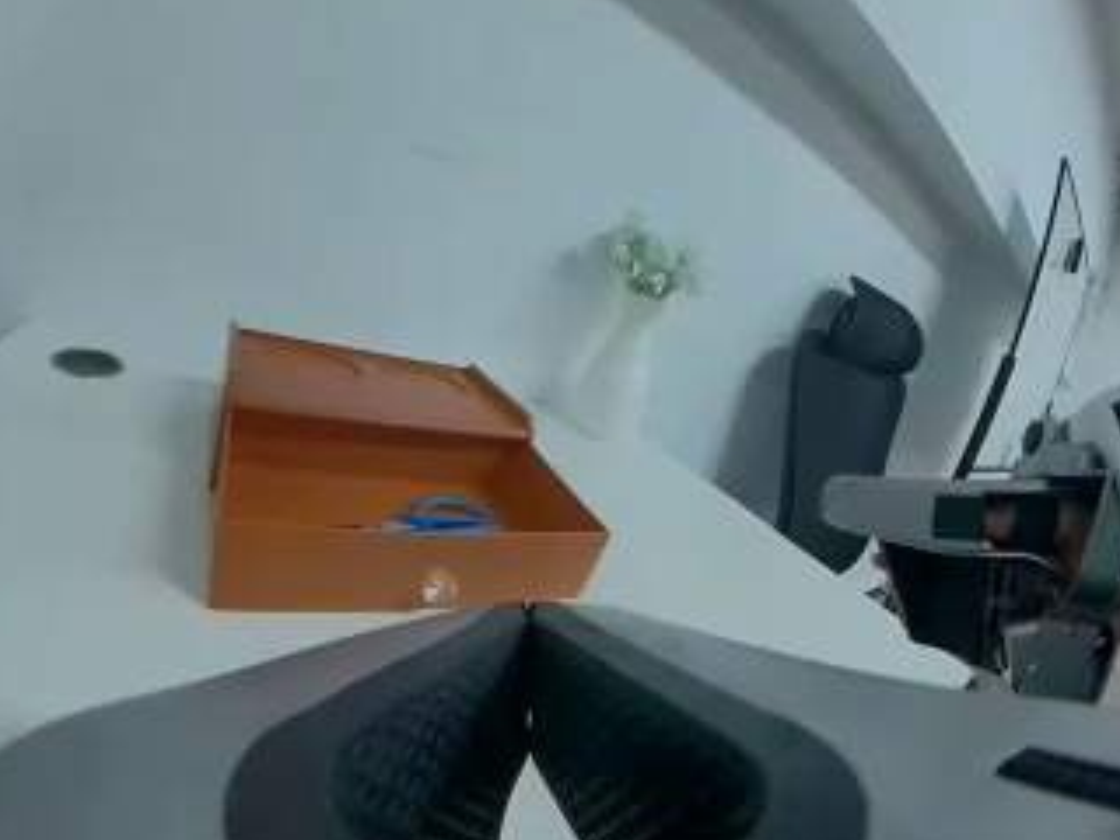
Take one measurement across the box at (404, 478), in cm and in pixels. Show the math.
Real span: about 28.4 cm
Edges: (215, 467), (565, 488)
Apparent span = sqrt((565 - 215)^2 + (488 - 467)^2) = 351 px
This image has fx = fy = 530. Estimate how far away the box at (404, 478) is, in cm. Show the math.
Depth = focal length * real span / apparent span = 530 * 28.4 / 351 = 42.9 cm
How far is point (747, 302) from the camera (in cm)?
103.8
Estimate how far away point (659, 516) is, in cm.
58.4
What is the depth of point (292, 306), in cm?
62.9
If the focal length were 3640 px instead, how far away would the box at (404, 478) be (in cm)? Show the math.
Depth = focal length * real span / apparent span = 3640 * 28.4 / 351 = 294.5 cm
